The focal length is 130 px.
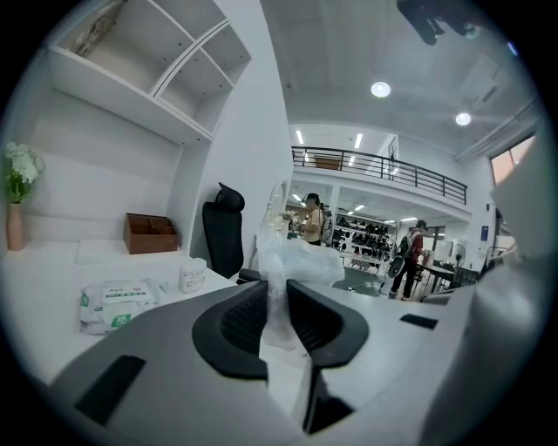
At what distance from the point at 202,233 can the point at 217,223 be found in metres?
0.152

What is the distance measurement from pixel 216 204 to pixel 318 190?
4078mm

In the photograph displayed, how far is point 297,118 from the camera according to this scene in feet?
12.085

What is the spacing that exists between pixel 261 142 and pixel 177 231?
1.094m

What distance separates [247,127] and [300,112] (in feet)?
12.659

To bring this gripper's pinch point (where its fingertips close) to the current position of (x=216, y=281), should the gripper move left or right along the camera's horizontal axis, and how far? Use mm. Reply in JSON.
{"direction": "left", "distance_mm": 206}

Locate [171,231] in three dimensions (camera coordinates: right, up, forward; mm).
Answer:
(-449, -45, 465)

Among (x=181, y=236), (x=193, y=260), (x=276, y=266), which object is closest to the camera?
(x=276, y=266)

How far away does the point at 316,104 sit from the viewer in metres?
3.096

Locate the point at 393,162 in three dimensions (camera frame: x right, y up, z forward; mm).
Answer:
(3821, 1922, 3284)

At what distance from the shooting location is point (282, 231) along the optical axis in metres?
1.510

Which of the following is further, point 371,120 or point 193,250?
point 371,120

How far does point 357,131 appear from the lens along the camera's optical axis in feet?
11.498

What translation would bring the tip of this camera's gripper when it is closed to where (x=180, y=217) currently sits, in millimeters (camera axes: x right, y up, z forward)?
(-428, 67, 386)

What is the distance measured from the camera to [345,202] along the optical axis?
4310 mm

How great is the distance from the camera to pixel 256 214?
4.690ft

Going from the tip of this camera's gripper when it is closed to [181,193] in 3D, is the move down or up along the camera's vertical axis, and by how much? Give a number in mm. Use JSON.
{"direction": "up", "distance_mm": 173}

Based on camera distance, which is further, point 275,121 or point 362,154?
point 362,154

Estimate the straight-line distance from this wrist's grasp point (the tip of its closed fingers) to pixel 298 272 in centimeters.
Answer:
1.3

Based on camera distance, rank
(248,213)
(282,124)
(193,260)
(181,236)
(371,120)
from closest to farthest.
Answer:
1. (193,260)
2. (181,236)
3. (248,213)
4. (282,124)
5. (371,120)

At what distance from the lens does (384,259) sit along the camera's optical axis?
11.198 feet

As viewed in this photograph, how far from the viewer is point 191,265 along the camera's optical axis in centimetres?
28.8

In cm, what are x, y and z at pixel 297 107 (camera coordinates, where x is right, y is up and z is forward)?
(63.1, 356.8, 335.7)

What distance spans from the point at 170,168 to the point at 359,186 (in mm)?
4252

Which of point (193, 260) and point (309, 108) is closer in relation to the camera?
point (193, 260)

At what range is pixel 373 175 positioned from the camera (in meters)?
3.503

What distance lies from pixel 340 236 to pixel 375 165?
2.616 metres
